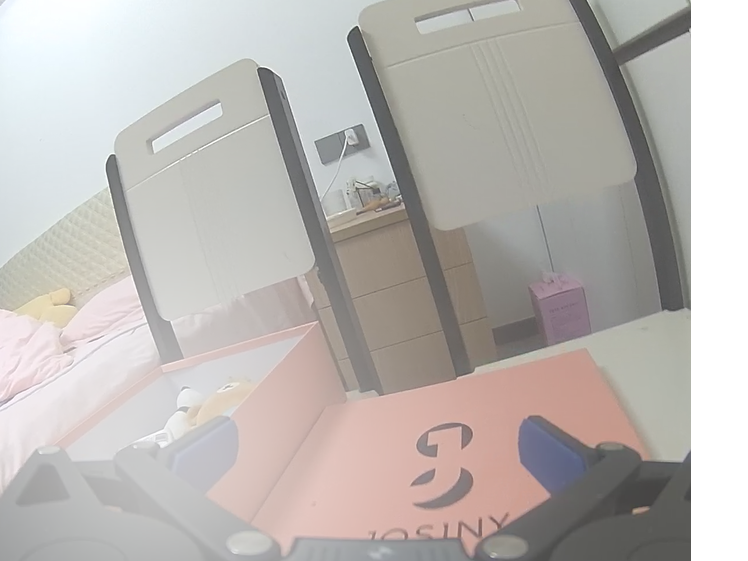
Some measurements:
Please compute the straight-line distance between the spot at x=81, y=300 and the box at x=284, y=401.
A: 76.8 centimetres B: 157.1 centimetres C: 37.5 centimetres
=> B
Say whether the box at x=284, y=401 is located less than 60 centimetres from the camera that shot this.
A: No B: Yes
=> B
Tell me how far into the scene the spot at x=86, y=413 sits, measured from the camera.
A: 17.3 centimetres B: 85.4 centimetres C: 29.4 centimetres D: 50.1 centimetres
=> D
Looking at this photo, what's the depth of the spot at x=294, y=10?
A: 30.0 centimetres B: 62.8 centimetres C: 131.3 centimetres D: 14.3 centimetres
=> C
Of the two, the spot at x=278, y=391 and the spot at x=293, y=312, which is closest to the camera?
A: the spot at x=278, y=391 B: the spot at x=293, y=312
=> A
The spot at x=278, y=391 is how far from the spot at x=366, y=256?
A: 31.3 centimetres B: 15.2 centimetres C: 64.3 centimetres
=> C
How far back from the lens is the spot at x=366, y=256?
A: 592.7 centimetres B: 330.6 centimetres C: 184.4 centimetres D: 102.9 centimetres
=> D
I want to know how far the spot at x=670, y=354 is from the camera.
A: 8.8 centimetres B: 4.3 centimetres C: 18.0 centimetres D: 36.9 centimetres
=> D
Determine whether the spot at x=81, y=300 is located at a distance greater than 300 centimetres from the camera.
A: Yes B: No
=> B
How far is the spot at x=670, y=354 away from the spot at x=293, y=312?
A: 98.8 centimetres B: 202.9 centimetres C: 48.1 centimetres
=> A
